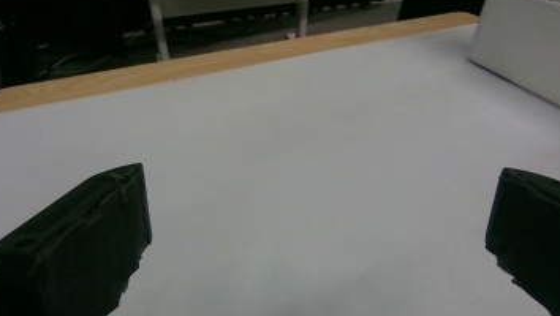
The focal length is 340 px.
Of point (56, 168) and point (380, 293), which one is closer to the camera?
point (380, 293)

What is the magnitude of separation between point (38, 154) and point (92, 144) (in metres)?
0.04

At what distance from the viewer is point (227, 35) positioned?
2047 millimetres

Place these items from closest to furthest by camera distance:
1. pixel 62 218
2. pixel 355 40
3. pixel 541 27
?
pixel 62 218 < pixel 541 27 < pixel 355 40

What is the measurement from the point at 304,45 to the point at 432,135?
27.0 centimetres

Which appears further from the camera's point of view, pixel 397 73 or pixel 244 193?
pixel 397 73

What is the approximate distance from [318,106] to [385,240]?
0.558 ft

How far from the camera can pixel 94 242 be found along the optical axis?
6.8 centimetres

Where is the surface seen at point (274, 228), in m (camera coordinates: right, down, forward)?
(-0.004, 0.048, 0.235)

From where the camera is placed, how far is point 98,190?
7.4 cm

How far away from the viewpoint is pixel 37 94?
15.28 inches

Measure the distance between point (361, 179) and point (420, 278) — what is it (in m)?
0.09

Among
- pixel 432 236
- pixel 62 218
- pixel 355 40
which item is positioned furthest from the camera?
pixel 355 40

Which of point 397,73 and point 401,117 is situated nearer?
point 401,117

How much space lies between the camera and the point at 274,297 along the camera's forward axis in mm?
197

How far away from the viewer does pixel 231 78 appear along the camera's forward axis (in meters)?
0.39

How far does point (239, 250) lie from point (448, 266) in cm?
13.5

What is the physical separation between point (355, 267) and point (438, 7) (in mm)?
1433

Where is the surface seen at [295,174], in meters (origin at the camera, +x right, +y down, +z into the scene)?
(0.012, 0.013, 0.276)

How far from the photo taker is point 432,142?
31.6 centimetres

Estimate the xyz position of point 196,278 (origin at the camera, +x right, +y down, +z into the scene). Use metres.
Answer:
(-0.050, 0.073, 0.204)

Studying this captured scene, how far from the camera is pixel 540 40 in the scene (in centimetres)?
36.5

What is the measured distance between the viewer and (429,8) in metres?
1.39
